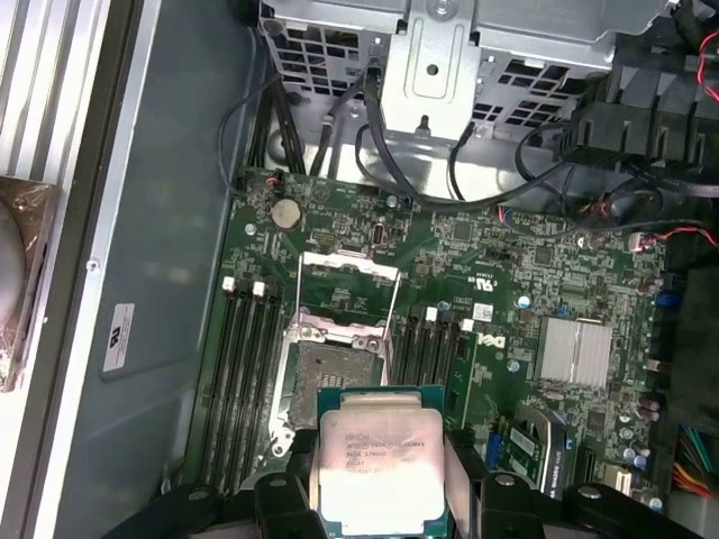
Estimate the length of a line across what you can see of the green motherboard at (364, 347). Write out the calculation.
Actual size ≈ 30.0 cm
Opposite edges: (209, 326), (643, 385)
Size in pixels = sqrt((643 - 209)^2 + (385 - 326)^2) = 438 px
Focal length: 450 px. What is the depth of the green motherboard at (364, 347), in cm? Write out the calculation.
Depth = focal length * actual size / size in pixels = 450 * 30.0 / 438 = 30.8 cm
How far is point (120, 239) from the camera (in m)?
0.176
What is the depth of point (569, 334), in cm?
29.6
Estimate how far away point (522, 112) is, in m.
0.301
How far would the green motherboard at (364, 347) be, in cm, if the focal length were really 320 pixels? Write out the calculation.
Depth = focal length * actual size / size in pixels = 320 * 30.0 / 438 = 21.9 cm
